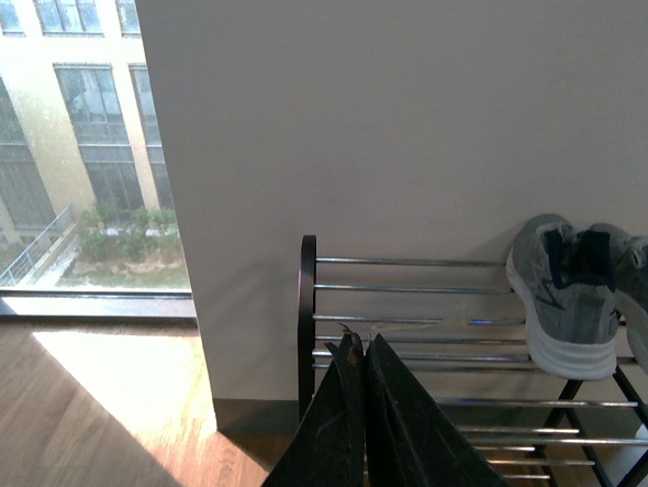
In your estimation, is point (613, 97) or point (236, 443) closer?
point (613, 97)

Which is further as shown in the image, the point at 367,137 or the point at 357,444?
the point at 367,137

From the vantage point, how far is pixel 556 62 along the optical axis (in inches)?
19.45

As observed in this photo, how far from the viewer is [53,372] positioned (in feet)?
3.38

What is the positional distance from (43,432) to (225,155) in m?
0.76

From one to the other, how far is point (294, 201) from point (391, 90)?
7.45 inches

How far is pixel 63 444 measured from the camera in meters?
0.87

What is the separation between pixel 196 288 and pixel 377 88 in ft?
1.31

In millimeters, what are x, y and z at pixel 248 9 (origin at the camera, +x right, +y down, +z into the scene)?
(-82, -255, 480)

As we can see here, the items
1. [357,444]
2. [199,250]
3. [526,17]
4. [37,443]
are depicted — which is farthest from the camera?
[37,443]

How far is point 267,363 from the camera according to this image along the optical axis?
2.527 feet

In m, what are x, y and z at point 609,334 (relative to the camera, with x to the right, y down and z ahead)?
(0.269, 0.086, 0.411)

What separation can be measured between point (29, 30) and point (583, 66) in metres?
0.94

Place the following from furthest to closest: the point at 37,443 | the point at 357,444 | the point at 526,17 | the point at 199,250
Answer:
the point at 37,443
the point at 199,250
the point at 526,17
the point at 357,444

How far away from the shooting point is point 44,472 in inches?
32.44

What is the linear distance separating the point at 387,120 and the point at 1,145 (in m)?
0.90

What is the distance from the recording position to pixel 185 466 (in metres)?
0.84

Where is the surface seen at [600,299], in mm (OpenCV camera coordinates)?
(253, 51, 399)

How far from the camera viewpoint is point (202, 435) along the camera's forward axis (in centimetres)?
89.5

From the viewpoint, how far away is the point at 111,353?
1.09m

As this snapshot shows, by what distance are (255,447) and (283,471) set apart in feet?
2.99

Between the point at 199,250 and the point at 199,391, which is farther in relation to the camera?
the point at 199,391

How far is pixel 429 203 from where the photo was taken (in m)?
0.59
